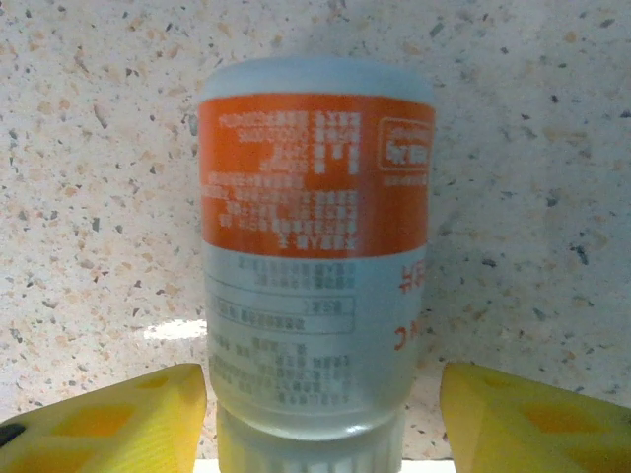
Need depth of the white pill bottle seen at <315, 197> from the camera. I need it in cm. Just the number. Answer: 5.6
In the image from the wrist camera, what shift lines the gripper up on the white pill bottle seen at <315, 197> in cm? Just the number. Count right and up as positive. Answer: [-0.1, +5.3]
